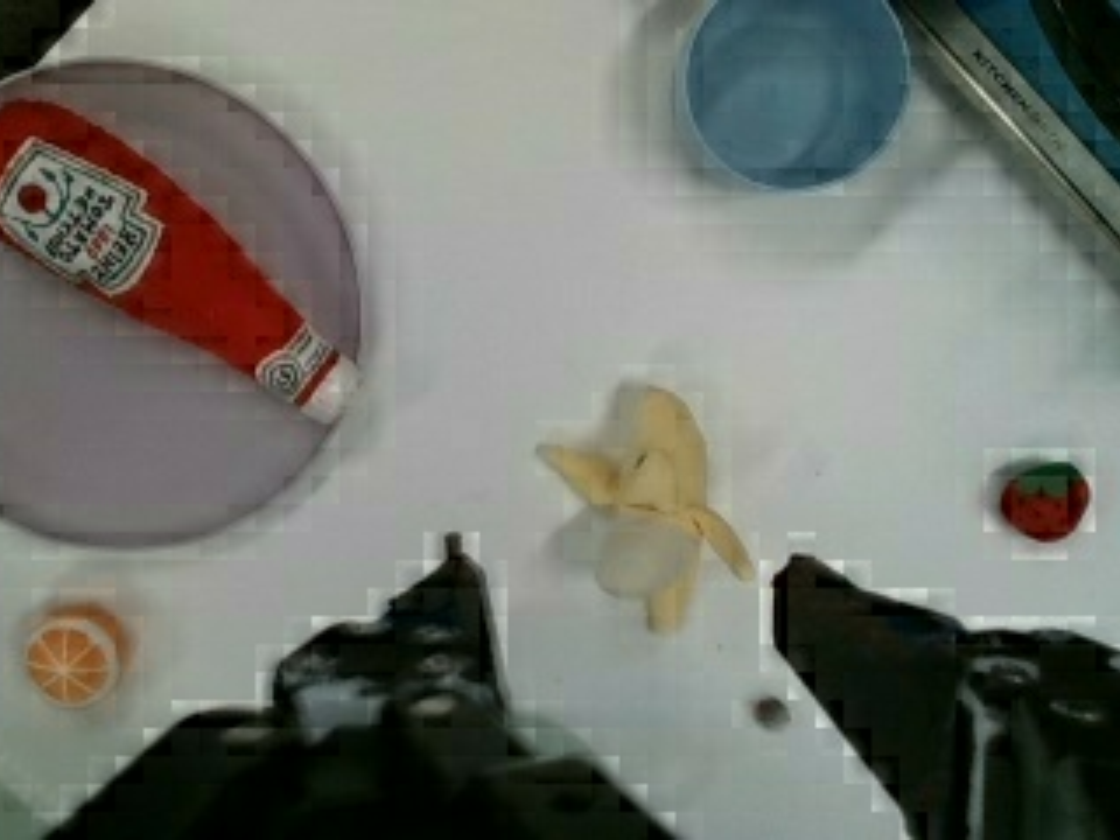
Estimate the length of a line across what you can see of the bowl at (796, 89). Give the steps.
True size ~ 11.3 cm
Edges: (677, 94), (908, 94)
Size in pixels = 908 - 677 = 231 px
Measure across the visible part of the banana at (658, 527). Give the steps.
True size ~ 11.0 cm
Edges: (606, 412), (692, 600)
Size in pixels = sqrt((692 - 606)**2 + (600 - 412)**2) = 207 px
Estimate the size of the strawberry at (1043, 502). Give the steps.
True size ~ 4.5 cm
Edges: (999, 502), (1086, 502)
Size in pixels = 1086 - 999 = 87 px
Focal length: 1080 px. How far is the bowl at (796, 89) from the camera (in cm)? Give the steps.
Depth = focal length * true size / size in pixels = 1080 * 11.3 / 231 = 52.8 cm
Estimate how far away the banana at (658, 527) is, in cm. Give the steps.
Depth = focal length * true size / size in pixels = 1080 * 11.0 / 207 = 57.4 cm
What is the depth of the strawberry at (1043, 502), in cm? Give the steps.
Depth = focal length * true size / size in pixels = 1080 * 4.5 / 87 = 55.9 cm
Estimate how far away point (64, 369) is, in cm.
57.2
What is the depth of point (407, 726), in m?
0.105
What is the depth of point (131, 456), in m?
0.570
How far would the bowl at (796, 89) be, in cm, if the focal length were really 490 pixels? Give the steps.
Depth = focal length * true size / size in pixels = 490 * 11.3 / 231 = 24.0 cm
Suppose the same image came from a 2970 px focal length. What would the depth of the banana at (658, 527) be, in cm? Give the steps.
Depth = focal length * true size / size in pixels = 2970 * 11.0 / 207 = 157.8 cm
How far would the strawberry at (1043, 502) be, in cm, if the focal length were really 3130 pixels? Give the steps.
Depth = focal length * true size / size in pixels = 3130 * 4.5 / 87 = 161.9 cm
